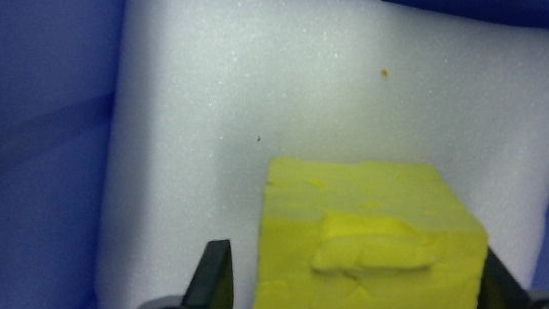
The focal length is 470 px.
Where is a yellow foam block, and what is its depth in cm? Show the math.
Location: (370, 250)
Endpoints: (258, 244), (487, 254)
Span in pixels = sqrt((487 - 258)**2 + (254 - 244)**2) = 229 px
Real span ~ 6.1 cm
Depth = focal length * real span / span in pixels = 470 * 6.1 / 229 = 12.5 cm
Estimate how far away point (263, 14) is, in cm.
17.6
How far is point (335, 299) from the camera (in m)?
0.12
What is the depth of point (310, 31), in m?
0.18
